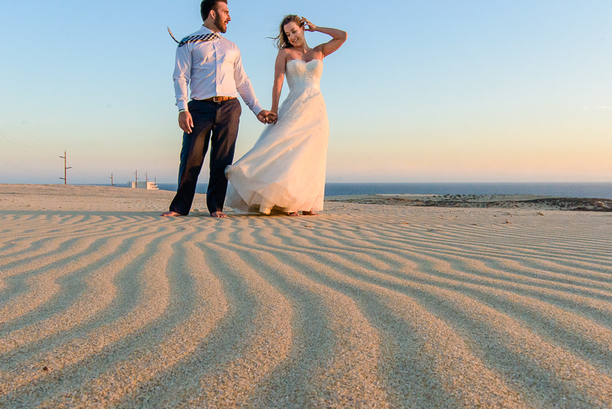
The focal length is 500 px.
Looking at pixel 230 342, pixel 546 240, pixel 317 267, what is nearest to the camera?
pixel 230 342

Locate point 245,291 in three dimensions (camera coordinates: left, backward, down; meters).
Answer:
(0.21, -1.71, 0.30)

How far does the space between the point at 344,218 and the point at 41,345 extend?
12.6 ft

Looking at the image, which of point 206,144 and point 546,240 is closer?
point 546,240

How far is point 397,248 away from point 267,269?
3.15ft

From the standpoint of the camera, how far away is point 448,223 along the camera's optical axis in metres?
4.47

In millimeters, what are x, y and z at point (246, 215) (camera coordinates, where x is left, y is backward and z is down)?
(561, -4732, 104)

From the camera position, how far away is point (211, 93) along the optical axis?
4.60m

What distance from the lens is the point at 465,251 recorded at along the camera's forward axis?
270cm

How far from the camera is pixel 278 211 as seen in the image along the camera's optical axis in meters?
5.16

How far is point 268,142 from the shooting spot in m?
4.96

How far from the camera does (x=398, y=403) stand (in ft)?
2.91

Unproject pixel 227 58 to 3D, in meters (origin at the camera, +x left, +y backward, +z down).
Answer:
(0.73, -4.65, -1.34)

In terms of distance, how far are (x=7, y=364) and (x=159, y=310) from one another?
473 millimetres

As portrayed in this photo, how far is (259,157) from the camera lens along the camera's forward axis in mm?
4846

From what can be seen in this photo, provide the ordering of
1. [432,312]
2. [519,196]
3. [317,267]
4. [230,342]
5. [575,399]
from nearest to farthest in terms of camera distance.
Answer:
[575,399] < [230,342] < [432,312] < [317,267] < [519,196]

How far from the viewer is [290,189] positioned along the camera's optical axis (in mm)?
4867

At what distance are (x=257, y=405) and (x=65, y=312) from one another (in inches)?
32.2

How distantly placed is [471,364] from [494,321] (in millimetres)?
358

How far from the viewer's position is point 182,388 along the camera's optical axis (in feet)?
3.07

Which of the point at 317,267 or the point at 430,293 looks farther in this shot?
the point at 317,267

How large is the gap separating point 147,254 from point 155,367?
142cm

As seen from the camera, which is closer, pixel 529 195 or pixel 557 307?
pixel 557 307
